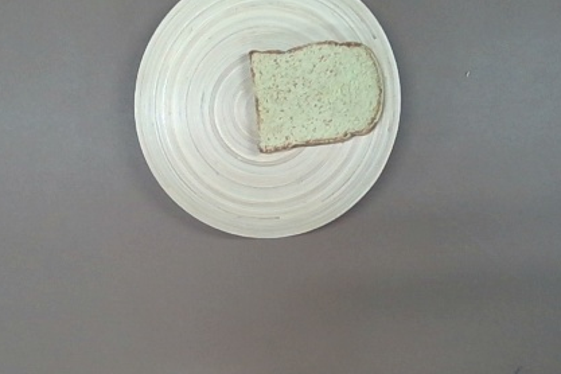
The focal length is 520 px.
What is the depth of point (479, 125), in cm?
62.0
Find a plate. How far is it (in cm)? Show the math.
Location: (209, 115)
Opposite edges: (135, 102), (400, 102)
Span in pixels = 400 - 135 = 265 px
True span ≈ 30.0 cm
Depth = focal length × true span / span in pixels = 520 × 30.0 / 265 = 58.9 cm
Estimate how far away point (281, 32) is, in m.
0.599
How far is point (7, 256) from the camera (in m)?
0.676
